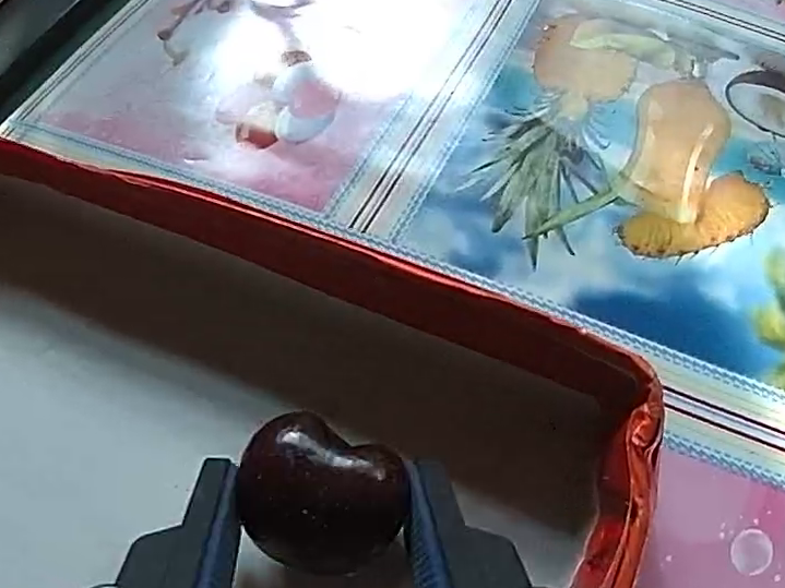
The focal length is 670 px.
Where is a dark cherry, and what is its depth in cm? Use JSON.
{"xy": [322, 501], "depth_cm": 10.9}
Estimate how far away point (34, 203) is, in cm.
18.1
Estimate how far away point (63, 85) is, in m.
0.236
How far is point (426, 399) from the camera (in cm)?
13.6
